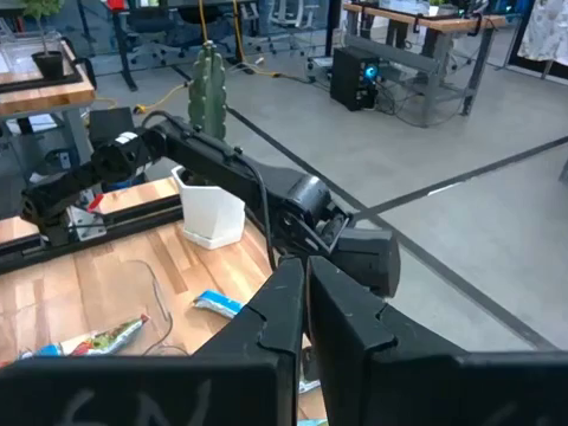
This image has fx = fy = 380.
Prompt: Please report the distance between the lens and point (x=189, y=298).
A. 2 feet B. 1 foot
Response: A

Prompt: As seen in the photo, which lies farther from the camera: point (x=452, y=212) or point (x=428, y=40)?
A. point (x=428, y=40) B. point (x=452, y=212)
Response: A

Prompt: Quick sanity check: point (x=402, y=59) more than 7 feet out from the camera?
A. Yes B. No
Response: A

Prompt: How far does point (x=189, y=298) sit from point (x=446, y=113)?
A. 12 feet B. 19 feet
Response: A

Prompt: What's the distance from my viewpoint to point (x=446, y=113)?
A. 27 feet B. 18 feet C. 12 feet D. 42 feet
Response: C

